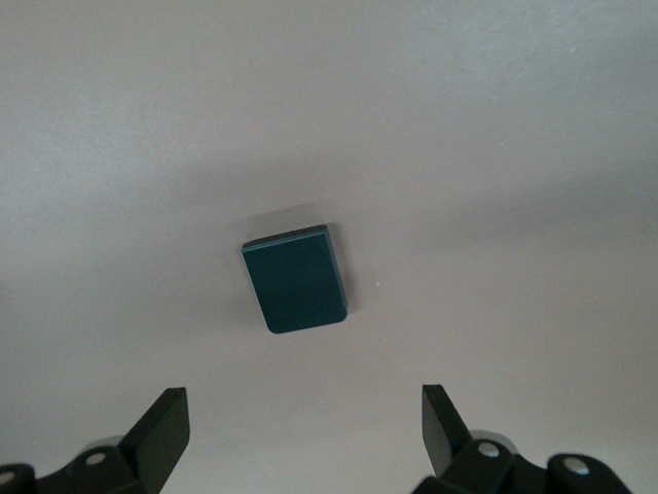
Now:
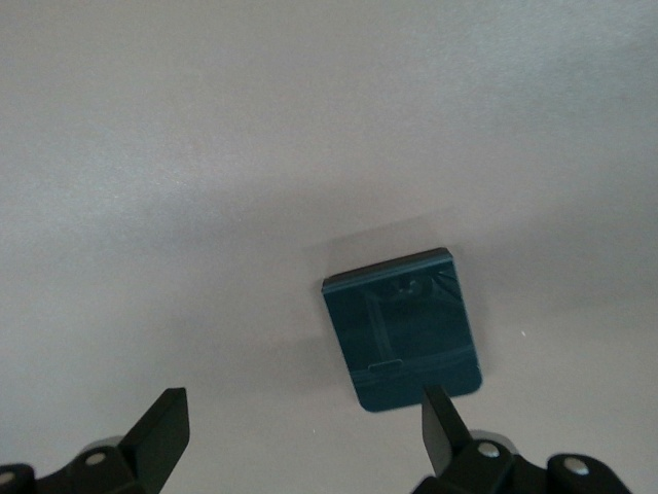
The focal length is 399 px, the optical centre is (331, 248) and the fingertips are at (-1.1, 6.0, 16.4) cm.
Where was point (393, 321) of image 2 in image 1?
[290, 274]
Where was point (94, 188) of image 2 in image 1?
[82, 173]
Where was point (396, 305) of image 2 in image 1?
[291, 262]
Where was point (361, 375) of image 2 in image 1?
[269, 310]
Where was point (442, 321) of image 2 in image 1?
[321, 274]
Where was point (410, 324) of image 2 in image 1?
[301, 276]
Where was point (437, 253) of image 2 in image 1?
[319, 228]
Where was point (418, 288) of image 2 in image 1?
[306, 252]
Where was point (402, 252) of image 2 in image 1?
[297, 226]
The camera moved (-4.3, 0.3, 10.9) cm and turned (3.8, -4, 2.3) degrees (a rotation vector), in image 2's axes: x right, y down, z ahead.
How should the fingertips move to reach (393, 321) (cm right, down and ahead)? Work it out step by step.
Same point in image 1: (290, 274)
Lens distortion: small
With the camera's turn undone = (290, 274) rotated by (-3.8, 4, -2.3) degrees = (319, 302)
Disparity in x = 319 − 393 = -74 px
Pixels from centre = 319 − 331 = -12 px
Depth = (focal length × move right − pixels from centre × move ahead) ÷ disparity = (399 × (-4.3) − (-12) × 10.9) ÷ (-74) = (-1715.7 − (-130.8)) ÷ (-74) = -1584.9 ÷ (-74) = 21.4 cm
Right of the camera = (x − centre x) × depth ÷ focal length = (393 − 331) × 21.4 ÷ 399 = 3.3 cm
Down from the camera = (y − centre y) × depth ÷ focal length = (321 − 248) × 21.4 ÷ 399 = 3.9 cm
Offset = (right, down, depth) − fingertips = (3.3, 3.9, 21.4) − (-1.1, 6.0, 16.4) = (4.4, -2.1, 5.0) cm
Between the fingers? no
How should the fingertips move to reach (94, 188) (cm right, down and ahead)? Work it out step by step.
Same point in image 1: (82, 173)
Lens distortion: small
With the camera's turn undone = (82, 173) rotated by (-3.8, 4, -2.3) degrees = (119, 211)
Disparity in x = 119 − 94 = 25 px
Pixels from centre = 119 − 331 = -212 px
Depth = (focal length × move right − pixels from centre × move ahead) ÷ disparity = (399 × (-4.3) − (-212) × 10.9) ÷ 25 = (-1715.7 − (-2310.8)) ÷ 25 = 595.1 ÷ 25 = 23.8 cm
Right of the camera ≈ -14.3 cm
Down from the camera ≈ -3.6 cm
Offset = (right, down, depth) − fingertips = (-14.3, -3.6, 23.8) − (-1.1, 6.0, 16.4) = (-13.2, -9.6, 7.4) cm
Between the fingers? no
